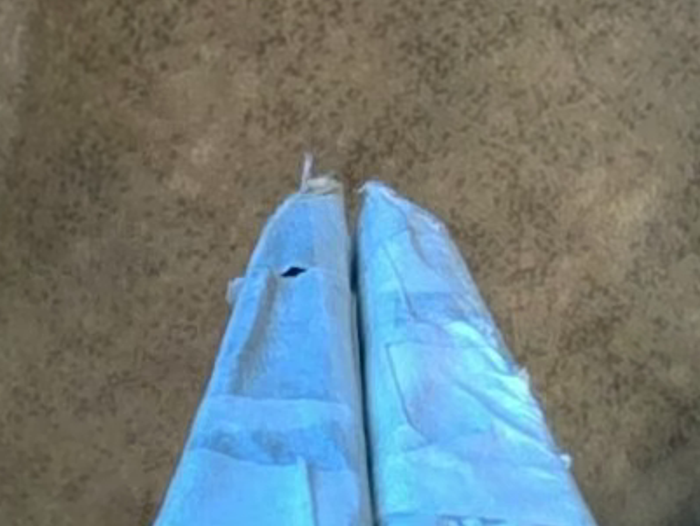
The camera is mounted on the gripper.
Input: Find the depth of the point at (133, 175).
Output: 49.5 cm
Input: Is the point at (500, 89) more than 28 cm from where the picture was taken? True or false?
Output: true
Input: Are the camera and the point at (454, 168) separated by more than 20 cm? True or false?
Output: true
